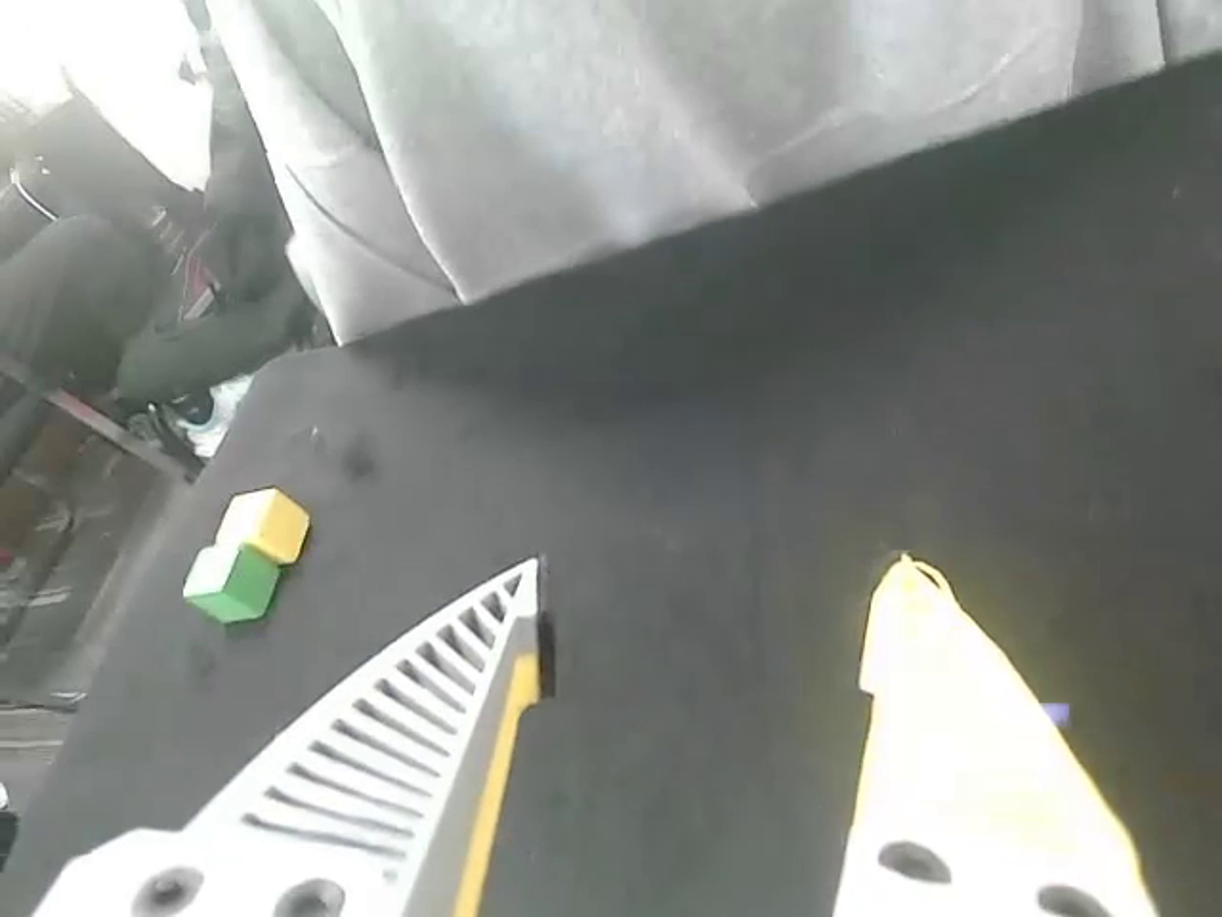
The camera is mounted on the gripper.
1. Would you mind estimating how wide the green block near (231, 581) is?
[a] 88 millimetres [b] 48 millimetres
b
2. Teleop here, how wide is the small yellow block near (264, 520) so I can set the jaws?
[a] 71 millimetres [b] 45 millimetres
b
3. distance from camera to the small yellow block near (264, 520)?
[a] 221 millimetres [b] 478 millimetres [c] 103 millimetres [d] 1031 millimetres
b
